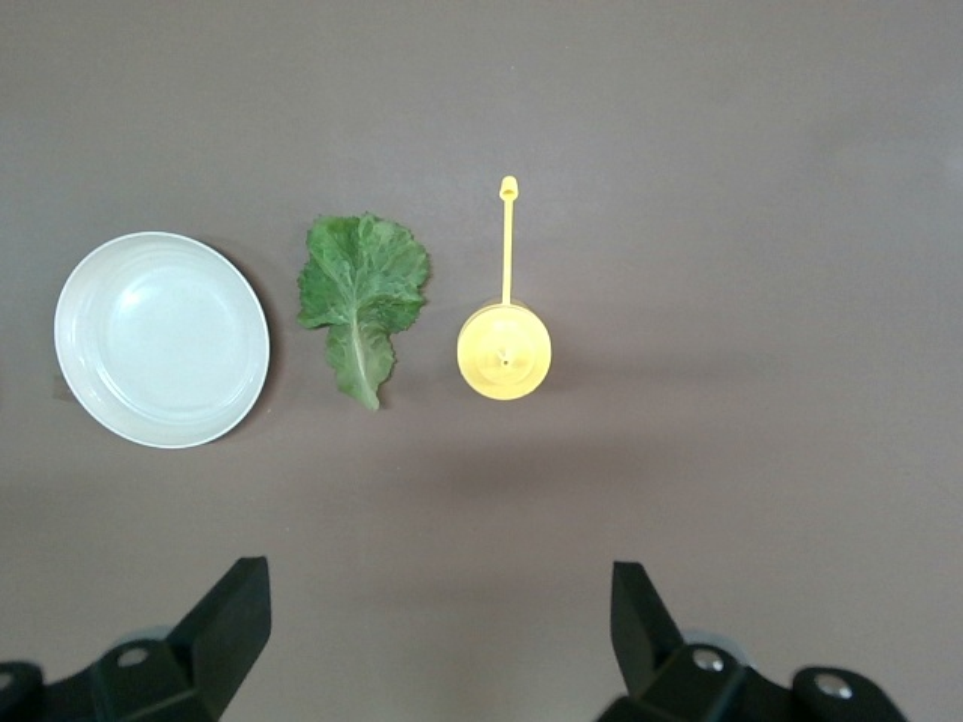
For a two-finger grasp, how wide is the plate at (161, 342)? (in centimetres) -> I'd put it at 19.6 cm.
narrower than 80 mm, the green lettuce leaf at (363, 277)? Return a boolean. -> False
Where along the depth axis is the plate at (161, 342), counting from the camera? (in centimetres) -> I'd estimate 54.5 cm.
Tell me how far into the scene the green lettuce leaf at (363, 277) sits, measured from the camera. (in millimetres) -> I'd say 520 mm.
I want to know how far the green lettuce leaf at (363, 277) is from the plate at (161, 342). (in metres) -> Looks like 0.205 m.
